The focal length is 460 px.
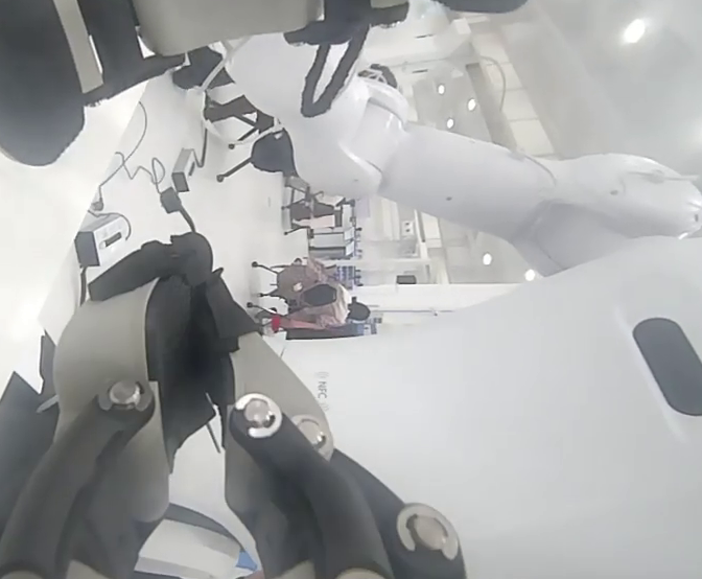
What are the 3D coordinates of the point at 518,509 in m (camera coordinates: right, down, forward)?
(0.100, 0.145, 0.355)

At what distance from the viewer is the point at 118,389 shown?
0.082 m

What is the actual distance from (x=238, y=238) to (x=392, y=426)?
3222 millimetres

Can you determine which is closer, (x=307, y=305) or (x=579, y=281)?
(x=579, y=281)

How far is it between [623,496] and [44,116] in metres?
0.373

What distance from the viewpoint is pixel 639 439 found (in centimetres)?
35.2

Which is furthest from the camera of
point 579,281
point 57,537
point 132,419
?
point 579,281

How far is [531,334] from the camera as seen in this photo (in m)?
0.417

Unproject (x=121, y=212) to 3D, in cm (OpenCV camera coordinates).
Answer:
(-93.4, -31.9, 172.5)

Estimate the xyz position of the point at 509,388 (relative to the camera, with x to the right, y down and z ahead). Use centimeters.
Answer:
(10.4, 7.2, 39.2)

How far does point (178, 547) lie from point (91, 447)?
39.3 centimetres

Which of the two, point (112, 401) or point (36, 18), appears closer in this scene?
point (112, 401)

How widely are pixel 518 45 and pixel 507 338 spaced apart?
6.348m

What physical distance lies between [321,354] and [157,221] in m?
1.907

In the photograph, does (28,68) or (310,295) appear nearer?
(28,68)

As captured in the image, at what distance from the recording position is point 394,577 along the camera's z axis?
72mm

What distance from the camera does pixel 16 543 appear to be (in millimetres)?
54

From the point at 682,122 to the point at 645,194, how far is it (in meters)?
5.301

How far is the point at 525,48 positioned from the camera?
5.923 metres

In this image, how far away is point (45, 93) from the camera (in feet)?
0.367

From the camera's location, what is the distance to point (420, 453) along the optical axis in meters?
0.375

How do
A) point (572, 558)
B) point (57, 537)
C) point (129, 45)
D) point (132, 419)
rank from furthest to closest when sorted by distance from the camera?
point (572, 558), point (129, 45), point (132, 419), point (57, 537)

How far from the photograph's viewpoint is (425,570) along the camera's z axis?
0.074m
